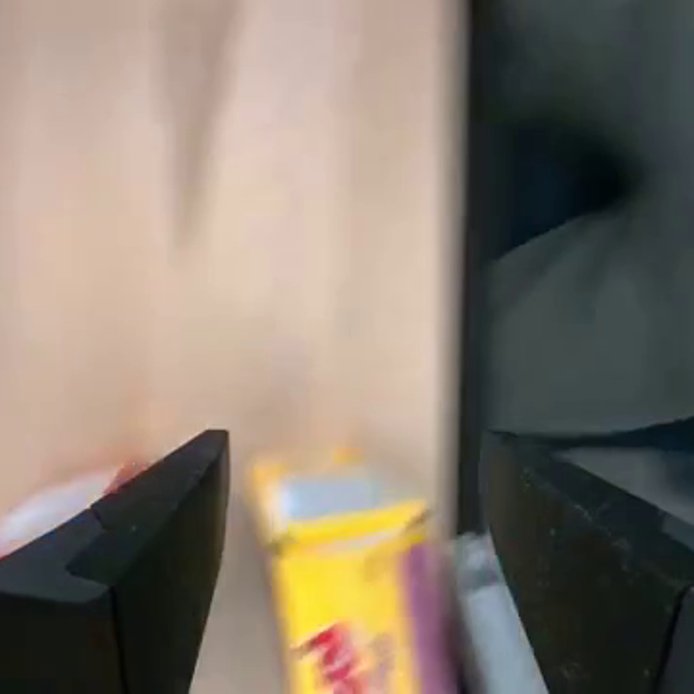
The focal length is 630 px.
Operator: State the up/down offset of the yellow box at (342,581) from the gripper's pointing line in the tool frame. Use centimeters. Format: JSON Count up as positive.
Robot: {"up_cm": -6.4}
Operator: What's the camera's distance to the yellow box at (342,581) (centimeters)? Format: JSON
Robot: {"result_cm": 17.4}
